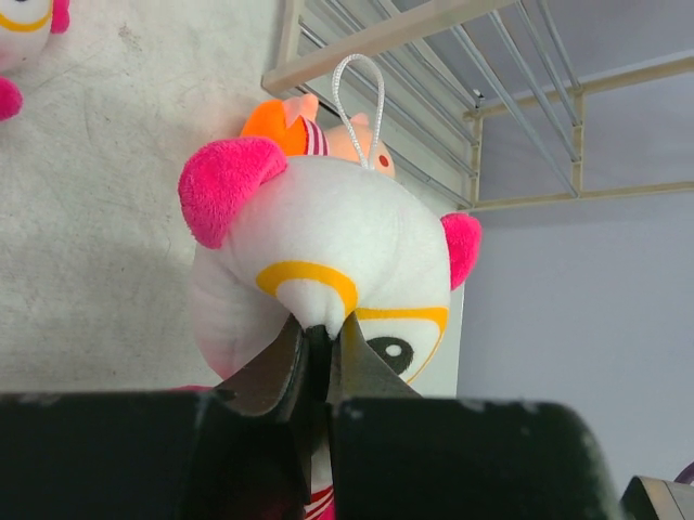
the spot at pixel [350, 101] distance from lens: 0.52 m
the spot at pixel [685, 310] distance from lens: 0.62 m
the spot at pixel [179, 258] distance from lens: 0.34 m
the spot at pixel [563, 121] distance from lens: 0.68 m
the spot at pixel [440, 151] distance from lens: 0.70 m
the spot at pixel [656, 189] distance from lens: 0.56 m
